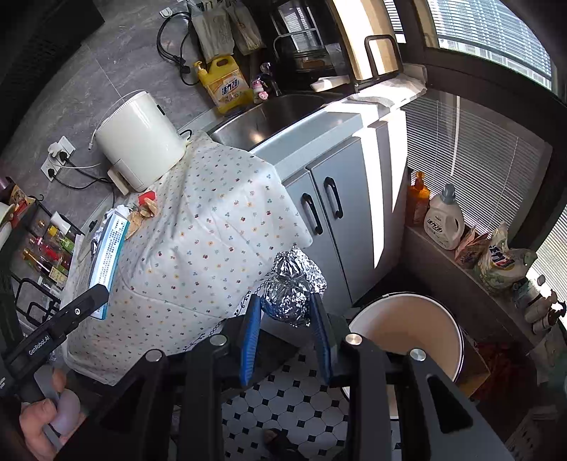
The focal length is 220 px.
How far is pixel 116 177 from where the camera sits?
52.6 centimetres

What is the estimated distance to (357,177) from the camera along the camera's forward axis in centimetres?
46.8

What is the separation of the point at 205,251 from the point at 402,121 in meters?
0.55

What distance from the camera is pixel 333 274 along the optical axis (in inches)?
26.65

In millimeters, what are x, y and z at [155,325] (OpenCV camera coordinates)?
(-257, 165, 361)

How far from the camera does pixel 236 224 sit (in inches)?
13.60

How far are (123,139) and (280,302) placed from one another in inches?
23.24

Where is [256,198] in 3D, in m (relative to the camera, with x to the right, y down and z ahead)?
(-0.043, -0.071, 0.342)

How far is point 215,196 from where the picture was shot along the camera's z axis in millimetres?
336

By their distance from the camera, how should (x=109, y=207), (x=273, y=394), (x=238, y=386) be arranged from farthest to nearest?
1. (x=273, y=394)
2. (x=109, y=207)
3. (x=238, y=386)

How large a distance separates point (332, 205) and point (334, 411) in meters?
0.92

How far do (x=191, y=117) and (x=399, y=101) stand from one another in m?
0.70

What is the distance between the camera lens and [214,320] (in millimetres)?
415

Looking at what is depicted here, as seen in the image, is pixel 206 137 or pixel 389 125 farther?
pixel 206 137

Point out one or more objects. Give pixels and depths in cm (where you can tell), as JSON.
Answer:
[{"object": "crumpled foil ball", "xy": [296, 283], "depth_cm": 12.2}, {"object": "white bottle", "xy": [442, 220], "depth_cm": 59.0}, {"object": "box", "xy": [107, 258]}, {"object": "cabinet", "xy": [337, 212], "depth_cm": 49.7}]

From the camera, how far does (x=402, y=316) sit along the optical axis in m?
0.40

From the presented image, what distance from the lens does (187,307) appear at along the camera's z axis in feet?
1.23

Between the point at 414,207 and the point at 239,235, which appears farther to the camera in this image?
the point at 414,207
